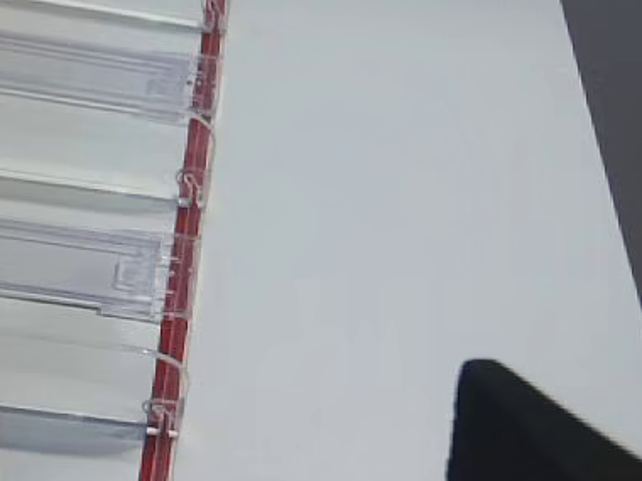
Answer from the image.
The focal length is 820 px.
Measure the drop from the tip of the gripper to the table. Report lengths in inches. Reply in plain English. The tips are 6.8 inches up.
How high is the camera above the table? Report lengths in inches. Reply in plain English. It's 11.2 inches up.
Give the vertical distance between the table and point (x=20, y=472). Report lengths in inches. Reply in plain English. Its height is 0.0 inches.
